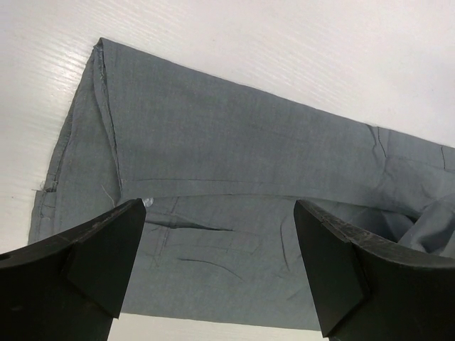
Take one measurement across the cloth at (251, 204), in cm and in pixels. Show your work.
Actual span ≈ 24.8 cm
Edge pixels: (215, 321), (285, 99)
Span in pixels = √((285 - 215)² + (321 - 99)²) = 233 px
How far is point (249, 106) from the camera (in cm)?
26.5
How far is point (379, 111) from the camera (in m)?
0.32
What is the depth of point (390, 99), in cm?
31.6
